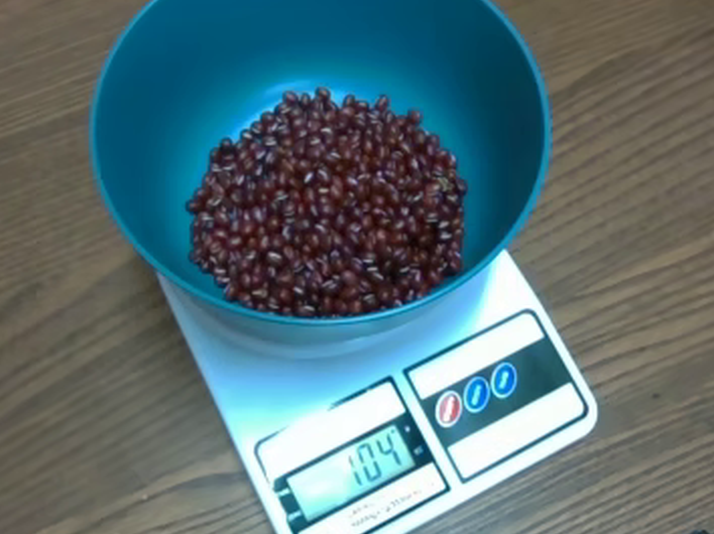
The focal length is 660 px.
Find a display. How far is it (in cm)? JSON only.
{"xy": [374, 458], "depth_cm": 28.6}
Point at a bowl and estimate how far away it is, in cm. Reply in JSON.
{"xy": [226, 45], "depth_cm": 28.7}
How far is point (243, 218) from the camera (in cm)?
28.6
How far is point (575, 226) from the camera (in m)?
0.346
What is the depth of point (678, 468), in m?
0.306
